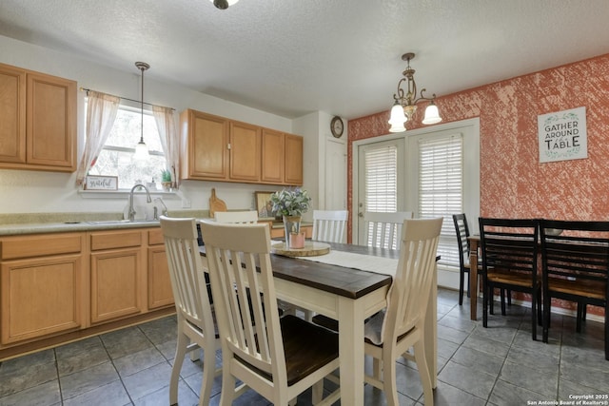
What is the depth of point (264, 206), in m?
4.121
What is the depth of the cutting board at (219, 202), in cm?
362.9
